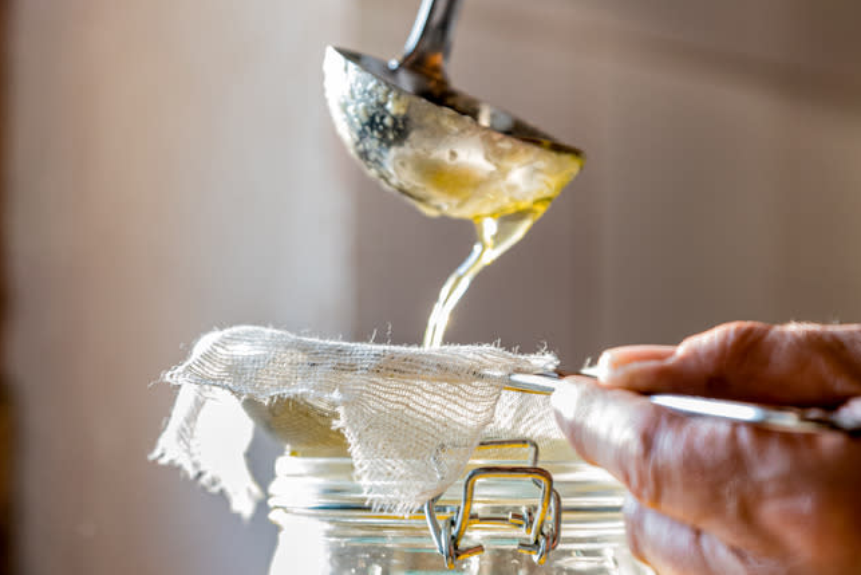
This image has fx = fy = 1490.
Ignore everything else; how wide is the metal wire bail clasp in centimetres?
3.7

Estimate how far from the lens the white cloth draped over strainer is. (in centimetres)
42.0

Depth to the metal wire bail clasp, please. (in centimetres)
42.9

